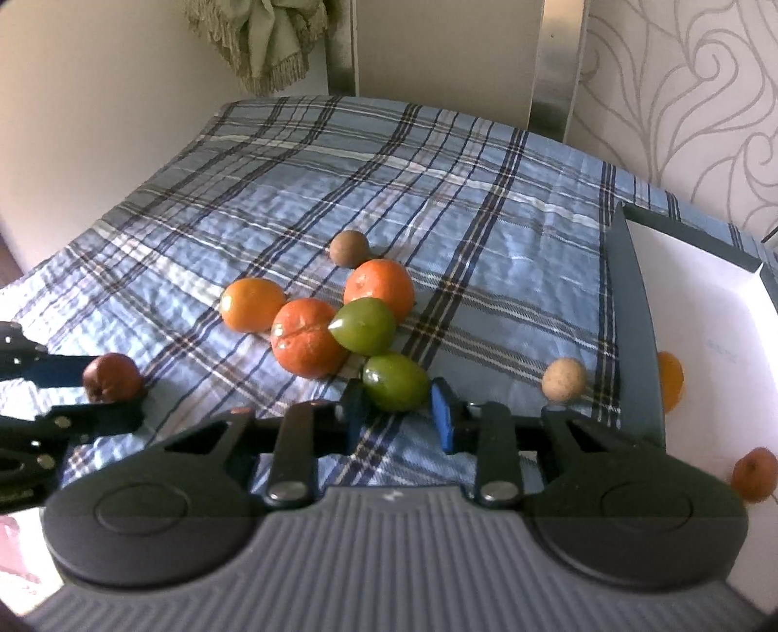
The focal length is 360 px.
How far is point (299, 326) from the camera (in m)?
0.165
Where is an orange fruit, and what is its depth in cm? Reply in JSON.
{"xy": [671, 380], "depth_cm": 13.8}
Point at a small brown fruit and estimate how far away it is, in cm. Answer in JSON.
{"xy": [348, 248], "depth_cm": 22.8}
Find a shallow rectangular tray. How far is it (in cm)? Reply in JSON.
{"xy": [632, 301], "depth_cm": 17.7}
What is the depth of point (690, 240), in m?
0.226
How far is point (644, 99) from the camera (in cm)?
36.1
